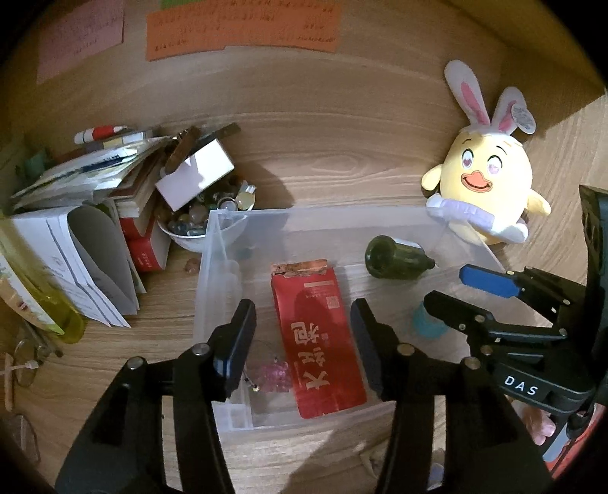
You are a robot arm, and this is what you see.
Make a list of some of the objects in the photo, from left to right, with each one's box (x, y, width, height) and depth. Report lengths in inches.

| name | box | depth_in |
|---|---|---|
| red book | [119, 194, 37, 47] | 6.6 |
| red book | [127, 215, 44, 57] | 7.4 |
| white box | [156, 139, 78, 72] | 7.4 |
| white bowl | [157, 216, 90, 37] | 7.9 |
| clear plastic bin | [194, 206, 340, 226] | 8.2 |
| red book | [271, 260, 96, 158] | 6.5 |
| dark green bottle | [365, 235, 70, 45] | 8.1 |

